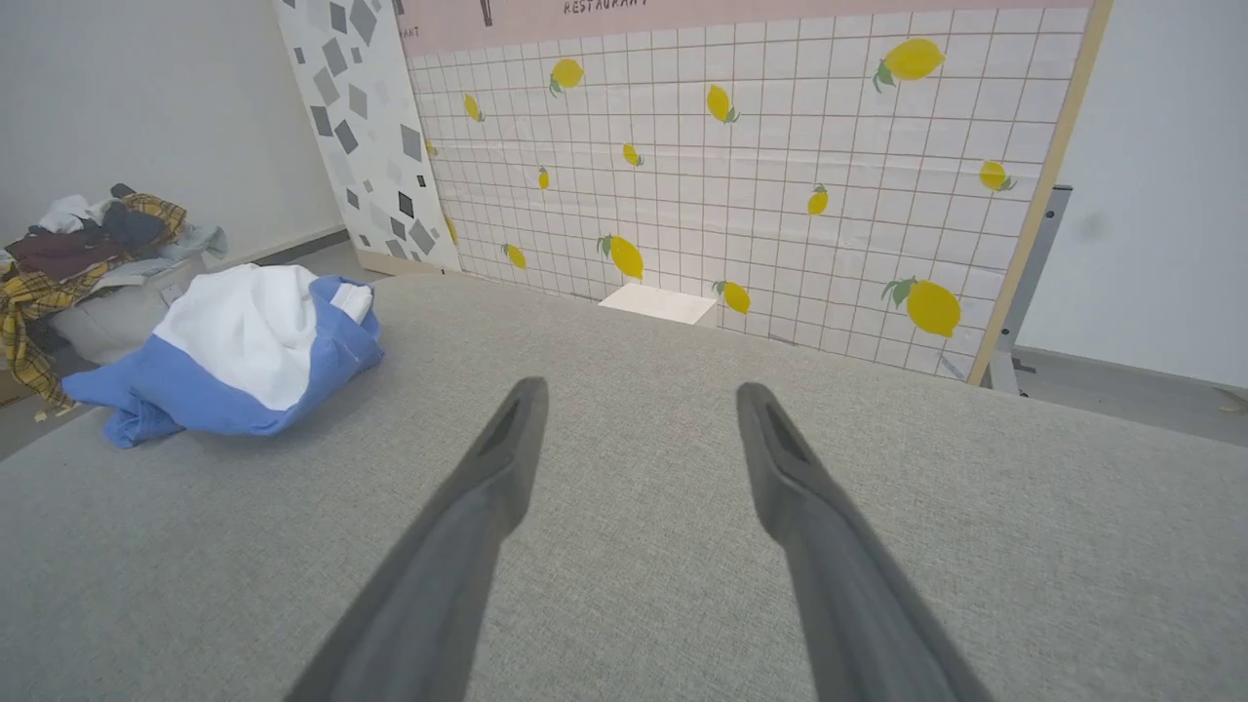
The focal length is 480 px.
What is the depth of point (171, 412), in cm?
32.2
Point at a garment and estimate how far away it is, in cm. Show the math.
Location: (261, 342)
Endpoints: (115, 443), (343, 279)
Span in pixels = sqrt((343 - 115)^2 + (443 - 279)^2) = 281 px
Real span: about 21.5 cm
Depth = focal length * real span / span in pixels = 480 * 21.5 / 281 = 36.7 cm
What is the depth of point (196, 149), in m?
1.578
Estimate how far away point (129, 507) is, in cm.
30.0
